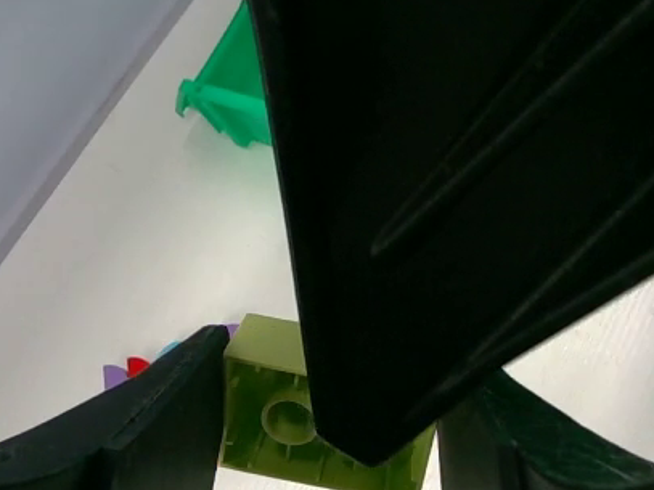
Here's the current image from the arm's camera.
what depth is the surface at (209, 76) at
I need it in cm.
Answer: Roughly 50.6 cm from the viewpoint.
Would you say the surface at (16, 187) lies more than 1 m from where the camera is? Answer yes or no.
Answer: No
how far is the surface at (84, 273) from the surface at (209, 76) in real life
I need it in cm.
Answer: Close to 19.0 cm.
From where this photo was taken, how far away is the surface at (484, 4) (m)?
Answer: Its depth is about 0.064 m.
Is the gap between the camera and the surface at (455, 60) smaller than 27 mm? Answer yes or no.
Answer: No
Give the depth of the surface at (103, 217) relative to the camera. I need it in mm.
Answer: The depth is 536 mm.
